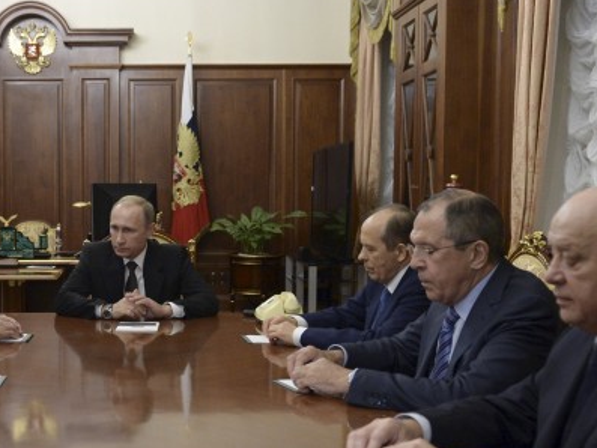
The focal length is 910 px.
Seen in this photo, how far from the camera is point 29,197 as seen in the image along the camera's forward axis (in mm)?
8692

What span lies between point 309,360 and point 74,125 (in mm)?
6431

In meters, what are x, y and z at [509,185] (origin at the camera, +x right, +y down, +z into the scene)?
(1.04, -0.19, 4.58)

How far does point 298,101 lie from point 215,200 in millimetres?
1256

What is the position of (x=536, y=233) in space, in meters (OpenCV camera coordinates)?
(0.91, 0.04, 3.58)

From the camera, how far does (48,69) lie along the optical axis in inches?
337

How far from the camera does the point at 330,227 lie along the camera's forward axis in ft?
23.6

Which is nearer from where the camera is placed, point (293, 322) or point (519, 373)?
point (519, 373)

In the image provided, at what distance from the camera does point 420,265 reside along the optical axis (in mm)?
2762

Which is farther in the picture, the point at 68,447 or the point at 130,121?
the point at 130,121

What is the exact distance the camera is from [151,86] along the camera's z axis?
869cm

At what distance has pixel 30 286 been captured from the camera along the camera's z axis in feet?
24.4

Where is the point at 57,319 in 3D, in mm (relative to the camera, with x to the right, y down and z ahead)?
(-1107, 441, 4107)

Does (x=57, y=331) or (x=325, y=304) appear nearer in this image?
(x=57, y=331)

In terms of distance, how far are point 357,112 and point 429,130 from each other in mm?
2702

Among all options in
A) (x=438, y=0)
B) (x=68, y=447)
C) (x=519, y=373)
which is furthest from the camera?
(x=438, y=0)

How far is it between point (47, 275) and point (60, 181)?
207 centimetres

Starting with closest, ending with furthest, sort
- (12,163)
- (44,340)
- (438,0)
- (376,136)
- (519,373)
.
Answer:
(519,373)
(44,340)
(438,0)
(376,136)
(12,163)

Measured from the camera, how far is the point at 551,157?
14.1ft

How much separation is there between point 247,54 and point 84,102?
5.38 feet

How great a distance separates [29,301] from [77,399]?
5209 mm

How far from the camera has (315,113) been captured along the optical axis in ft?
28.8

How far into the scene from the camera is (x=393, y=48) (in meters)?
6.16
